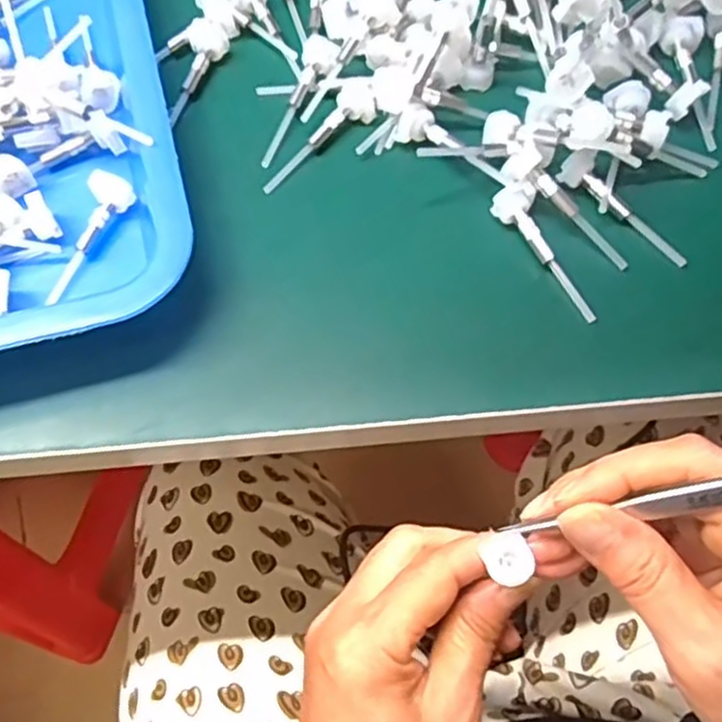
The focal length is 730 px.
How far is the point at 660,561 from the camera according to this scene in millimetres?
224

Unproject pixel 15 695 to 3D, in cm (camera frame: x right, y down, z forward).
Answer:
(-44.4, 43.1, 89.6)

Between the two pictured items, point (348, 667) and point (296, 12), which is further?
point (296, 12)

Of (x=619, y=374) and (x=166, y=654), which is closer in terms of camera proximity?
(x=619, y=374)

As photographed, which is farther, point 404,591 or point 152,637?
point 152,637

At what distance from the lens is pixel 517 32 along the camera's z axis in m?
0.37

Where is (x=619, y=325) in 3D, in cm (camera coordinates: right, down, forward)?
(10.5, -1.4, 30.5)

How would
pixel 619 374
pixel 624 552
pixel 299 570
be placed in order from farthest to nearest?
pixel 299 570 → pixel 619 374 → pixel 624 552

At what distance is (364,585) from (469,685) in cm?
5.0

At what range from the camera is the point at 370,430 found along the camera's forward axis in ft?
0.93

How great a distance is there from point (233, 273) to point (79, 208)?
7.6cm

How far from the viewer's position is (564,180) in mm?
332

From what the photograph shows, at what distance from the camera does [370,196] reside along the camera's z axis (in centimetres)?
33.5

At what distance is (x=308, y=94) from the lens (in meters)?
0.35

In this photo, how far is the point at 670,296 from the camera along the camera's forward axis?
31.4 centimetres

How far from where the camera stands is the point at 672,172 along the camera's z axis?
1.106 feet

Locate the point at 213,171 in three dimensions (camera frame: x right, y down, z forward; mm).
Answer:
(-68, -86, 341)

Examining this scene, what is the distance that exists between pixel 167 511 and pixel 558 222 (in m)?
0.35

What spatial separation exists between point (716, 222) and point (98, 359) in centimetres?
27.1

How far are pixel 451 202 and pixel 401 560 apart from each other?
0.521 ft

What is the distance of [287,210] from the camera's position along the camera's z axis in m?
0.33

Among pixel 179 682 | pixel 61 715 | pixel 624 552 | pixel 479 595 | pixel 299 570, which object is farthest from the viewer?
pixel 61 715

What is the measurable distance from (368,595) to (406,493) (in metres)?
0.32
